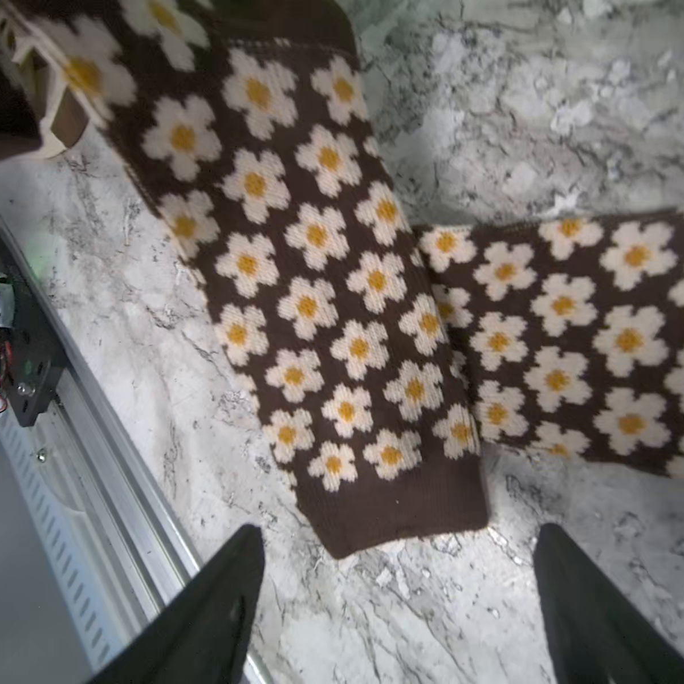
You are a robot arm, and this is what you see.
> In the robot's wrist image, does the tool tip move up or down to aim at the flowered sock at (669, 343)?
Up.
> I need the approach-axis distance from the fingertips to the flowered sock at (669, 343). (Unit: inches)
1.6 inches.
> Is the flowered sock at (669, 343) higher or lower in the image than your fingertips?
Higher.
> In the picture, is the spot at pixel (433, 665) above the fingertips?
No.
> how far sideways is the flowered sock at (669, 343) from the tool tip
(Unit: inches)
3.2 inches right.
